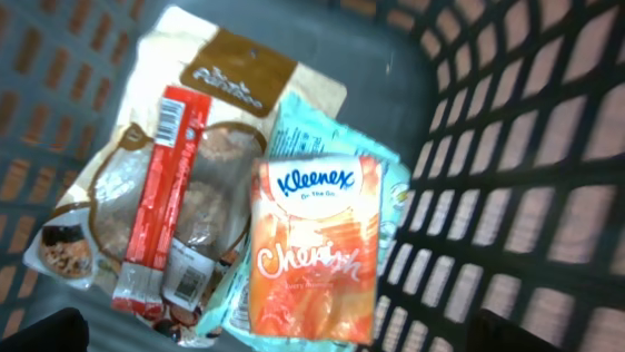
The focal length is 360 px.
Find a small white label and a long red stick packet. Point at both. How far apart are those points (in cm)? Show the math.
Small white label: at (191, 266), depth ≈ 24.7 cm
Long red stick packet: at (184, 103), depth ≈ 24.9 cm
Offset across the image ≈ 11.3 cm
Depth offset = 24.9 - 24.7 = 0.2 cm
Distance = sqrt(offset across the image^2 + depth offset^2) = sqrt(11.3^2 + 0.2^2) = 11.3 cm
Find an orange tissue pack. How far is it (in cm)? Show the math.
Position in the image: (315, 193)
Edges: (308, 338), (318, 157)
Apparent size = sqrt((318 - 308)^2 + (338 - 157)^2) = 181 px
Real size ≈ 7.1 cm
Distance = focal length * real size / apparent size = 360 * 7.1 / 181 = 14.1 cm
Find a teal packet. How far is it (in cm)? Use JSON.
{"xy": [307, 133], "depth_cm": 16.5}
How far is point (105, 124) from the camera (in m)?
0.265
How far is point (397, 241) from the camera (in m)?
0.237
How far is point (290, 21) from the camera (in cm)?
28.0
